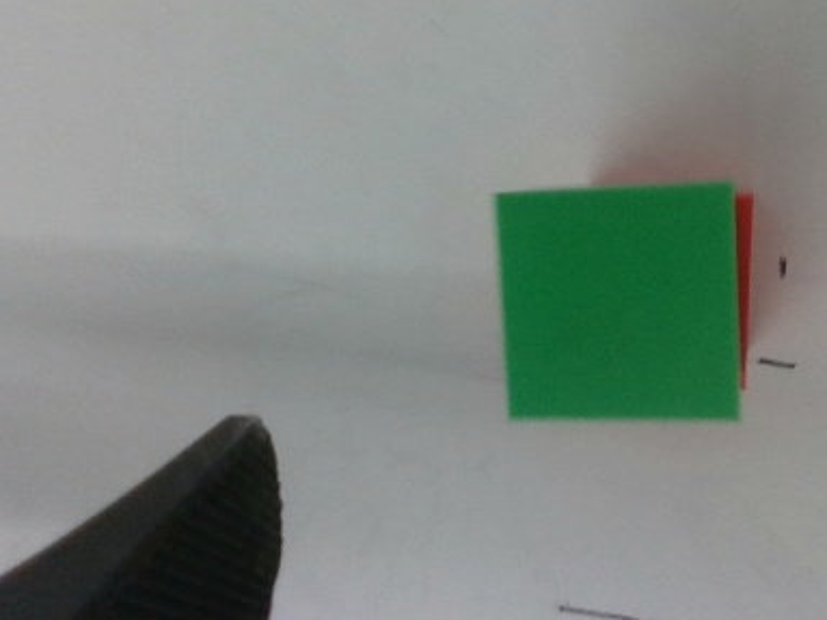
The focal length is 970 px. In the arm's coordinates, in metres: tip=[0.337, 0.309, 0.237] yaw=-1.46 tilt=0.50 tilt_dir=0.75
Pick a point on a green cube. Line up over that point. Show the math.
Green cube: at (620, 305)
Where the gripper would land: (692, 391)
Gap right in the image ≈ -0.016 m
Gap up in the image ≈ 0.019 m
Image right, in the arm's axes = (cos(yaw), sin(yaw)) = (cos(-1.46), sin(-1.46)) = (0.111, -0.994)
Image up, in the arm's axes = (-sin(yaw), cos(yaw)) = (0.994, 0.111)
Move = gap right × image right + gap up × image up = -0.016 × (0.111, -0.994) + 0.019 × (0.994, 0.111) = (0.017, 0.018) m
New position = tip + move = (0.337, 0.309) + (0.017, 0.018) = (0.354, 0.327) m
Distance to move = √(0.017² + 0.018²) = 0.025 m
Lined up to begin with (within 0.02 m)? 0.025 ≥ 0.02, so no
